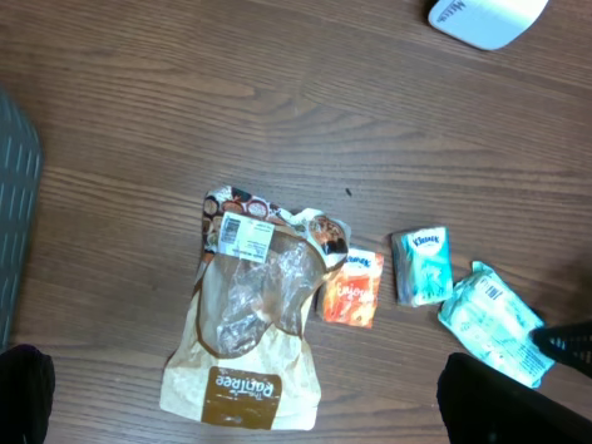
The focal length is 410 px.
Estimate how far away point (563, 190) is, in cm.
44.2
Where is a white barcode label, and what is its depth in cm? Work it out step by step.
Pixel: (245, 236)
Endpoints: (219, 231), (269, 244)
Size in the image = sqrt((269 - 219)**2 + (244 - 231)**2) = 52 px
Real size ~ 4.8 cm
Distance from the camera = focal length * real size / size in the image = 410 * 4.8 / 52 = 37.8 cm
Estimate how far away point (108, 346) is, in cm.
39.4
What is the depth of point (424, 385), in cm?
42.5
